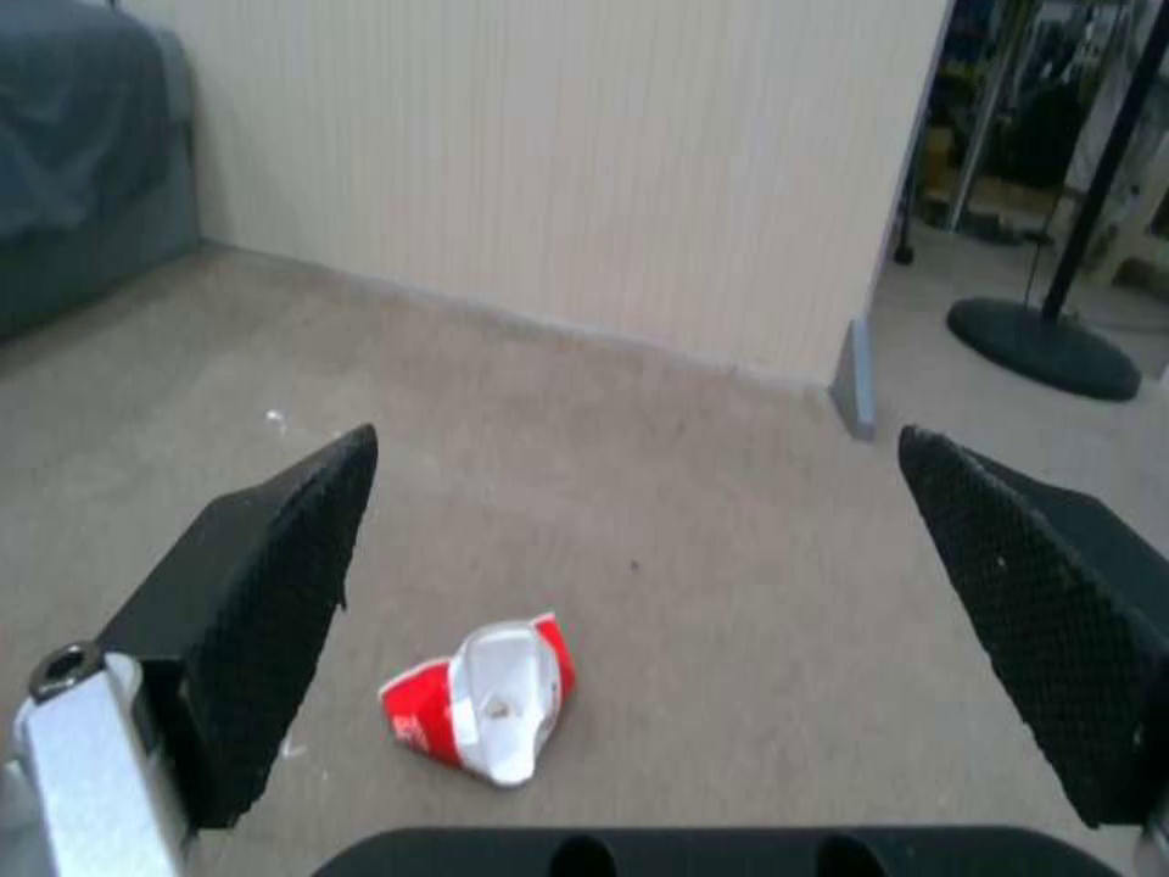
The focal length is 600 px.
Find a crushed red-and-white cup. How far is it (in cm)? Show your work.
Location: (476, 708)
Opposite edges: (422, 751), (573, 664)
Apparent size = √((573 − 422)² + (751 − 664)²) = 174 px
True size ≈ 13.7 cm
Depth = focal length × true size / apparent size = 600 × 13.7 / 174 = 47.2 cm
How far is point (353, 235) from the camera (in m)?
1.140
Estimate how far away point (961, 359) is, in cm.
137.2
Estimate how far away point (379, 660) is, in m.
0.522
